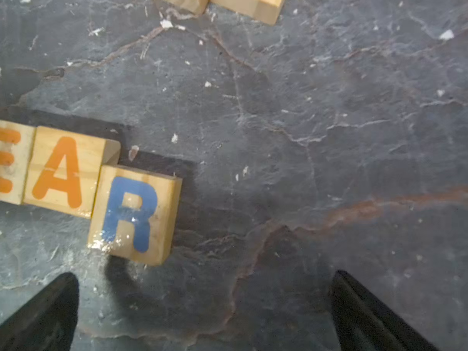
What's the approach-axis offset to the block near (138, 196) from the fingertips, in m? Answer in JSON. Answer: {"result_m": 0.013}
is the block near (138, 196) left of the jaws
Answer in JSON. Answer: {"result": true}
